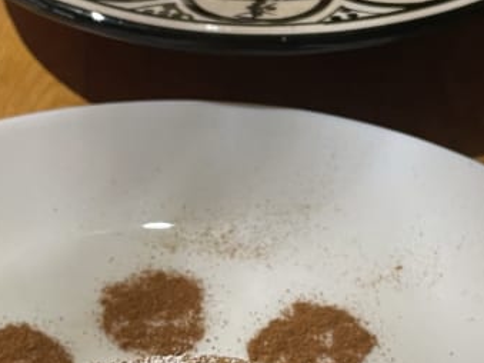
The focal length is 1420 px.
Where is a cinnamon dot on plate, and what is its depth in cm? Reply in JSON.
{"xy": [313, 340], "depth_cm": 37.4}
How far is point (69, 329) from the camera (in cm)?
37.9
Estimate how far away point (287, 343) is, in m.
0.374
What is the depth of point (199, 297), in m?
0.385
